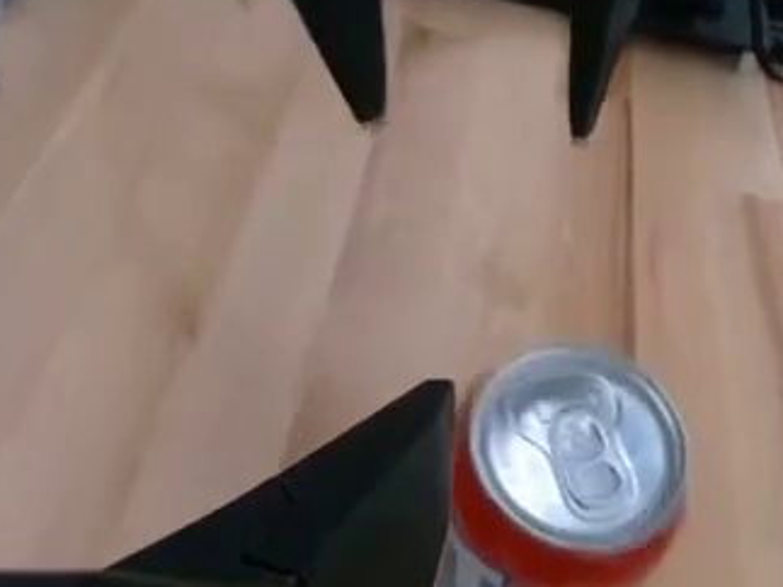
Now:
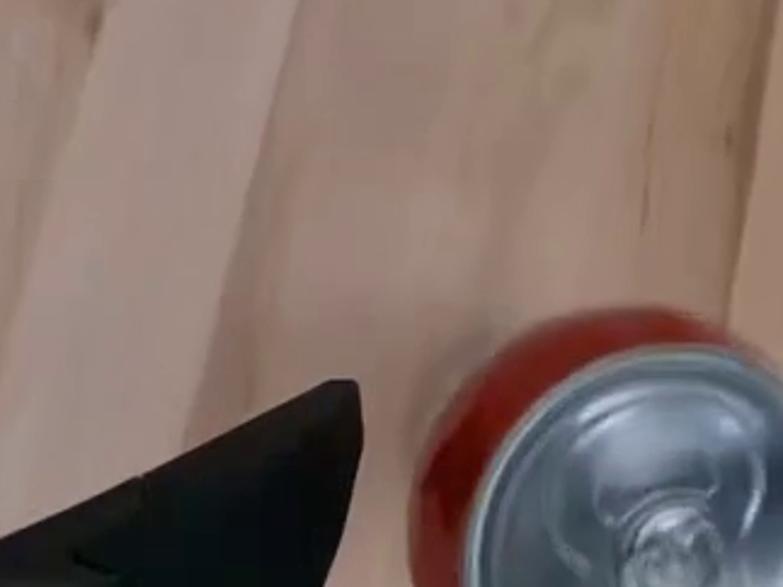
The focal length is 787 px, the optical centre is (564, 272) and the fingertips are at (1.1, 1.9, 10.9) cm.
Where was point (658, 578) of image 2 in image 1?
[571, 445]
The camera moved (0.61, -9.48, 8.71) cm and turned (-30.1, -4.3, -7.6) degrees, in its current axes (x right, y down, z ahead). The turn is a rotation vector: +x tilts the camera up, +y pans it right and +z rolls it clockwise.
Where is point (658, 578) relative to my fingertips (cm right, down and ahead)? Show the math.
Same point in image 1: (571, 445)
Lens distortion: small
With the camera's turn undone = (571, 445) rotated by (30.1, 4.3, 7.6) degrees = (637, 25)
Disparity in y = 25 − 578 = -553 px
Pixels from centre = 25 − 272 = -247 px
Depth = (focal length × move down − pixels from centre × move ahead) / disparity = (787 × (-9.48) − (-247) × 8.71) / (-553) = (-7460.76 − (-2151.37)) / (-553) = -5309.39 / (-553) = 9.6 cm
Right of the camera = (x − centre x) × depth / focal length = (658 − 564) × 9.6 / 787 = 1.1 cm
Down from the camera = (y − centre y) × depth / focal length = (578 − 272) × 9.6 / 787 = 3.7 cm
From the fingertips = (right, down, depth) − fingertips = (1.1, 3.7, 9.6) − (1.1, 1.9, 10.9) = (0.0, 1.8, -1.3) cm
Between the fingers? maybe
